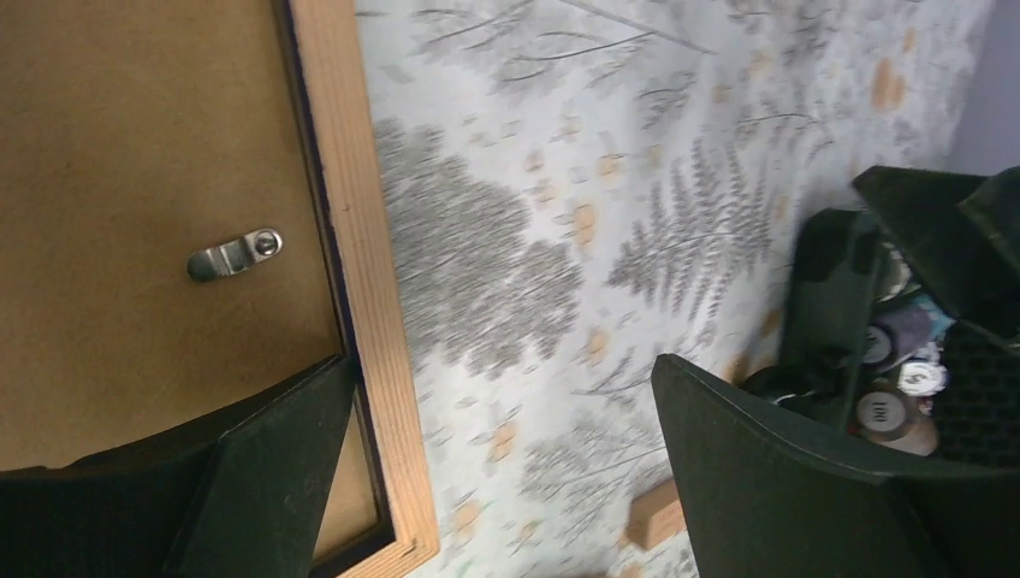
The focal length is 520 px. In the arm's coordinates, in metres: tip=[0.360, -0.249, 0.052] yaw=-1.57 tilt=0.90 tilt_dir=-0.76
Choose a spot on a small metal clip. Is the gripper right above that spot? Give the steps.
Small metal clip: pixel (231, 258)
Where the gripper would land: (428, 324)
Offset right in the picture ≈ -0.061 m
Offset up in the picture ≈ 0.033 m
Picture right, in the arm's axes = (cos(yaw), sin(yaw)) = (cos(-1.57), sin(-1.57)) = (0.001, -1.000)
Picture up, in the arm's axes = (-sin(yaw), cos(yaw)) = (1.000, 0.001)
Move = offset right × picture right + offset up × picture up = -0.061 × (0.001, -1.000) + 0.033 × (1.000, 0.001) = (0.033, 0.061) m
New position = tip + move = (0.360, -0.249) + (0.033, 0.061) = (0.393, -0.188) m
Length of the move = √(0.033² + 0.061²) = 0.069 m
Lined up (within 0.02 m)? 0.069 ≥ 0.02, so no
